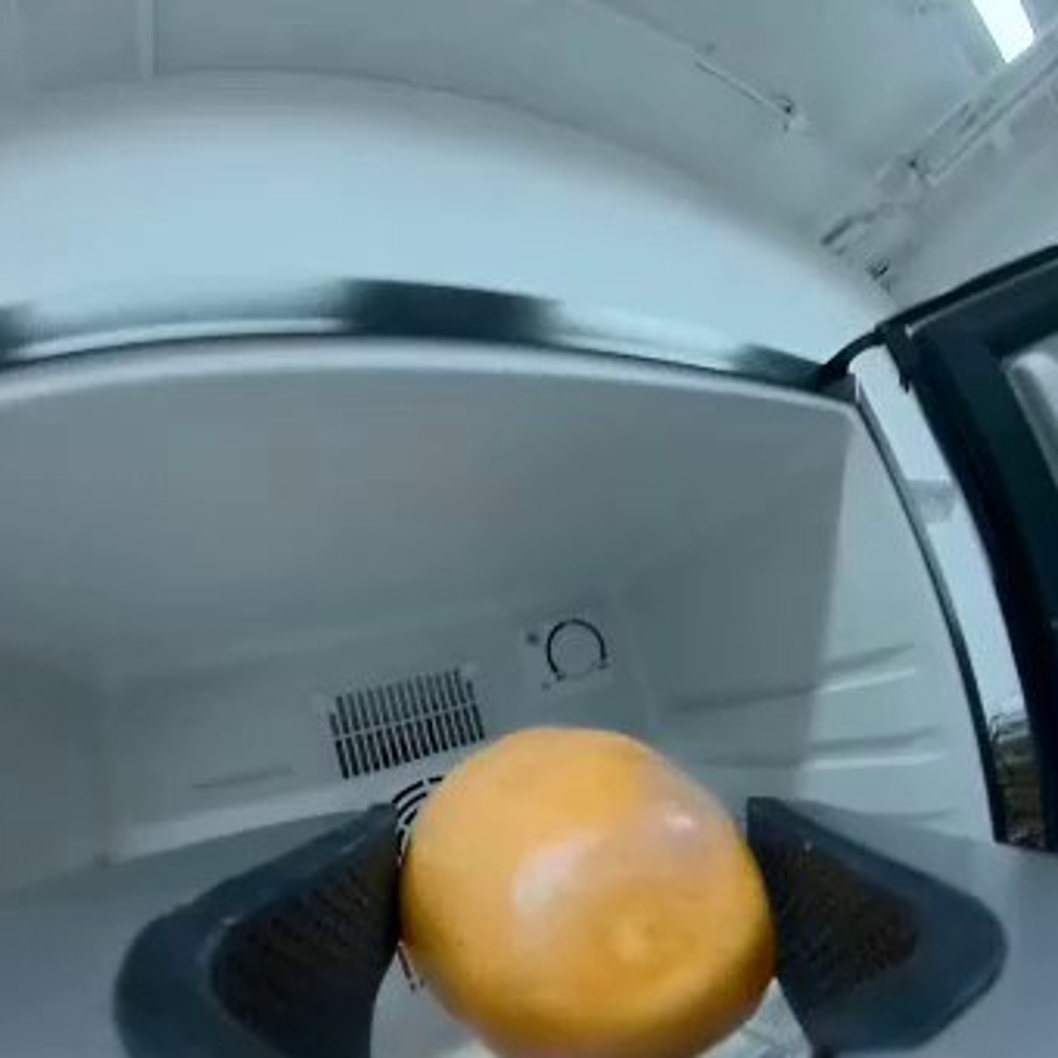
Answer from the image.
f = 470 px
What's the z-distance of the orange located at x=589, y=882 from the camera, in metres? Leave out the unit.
0.062
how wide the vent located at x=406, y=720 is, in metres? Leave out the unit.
0.051
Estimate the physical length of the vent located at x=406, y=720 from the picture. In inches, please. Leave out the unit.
3.4
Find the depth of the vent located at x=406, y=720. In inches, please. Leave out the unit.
10.5
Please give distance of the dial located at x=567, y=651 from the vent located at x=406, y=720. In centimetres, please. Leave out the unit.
11.8
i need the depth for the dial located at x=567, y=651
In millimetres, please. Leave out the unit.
326
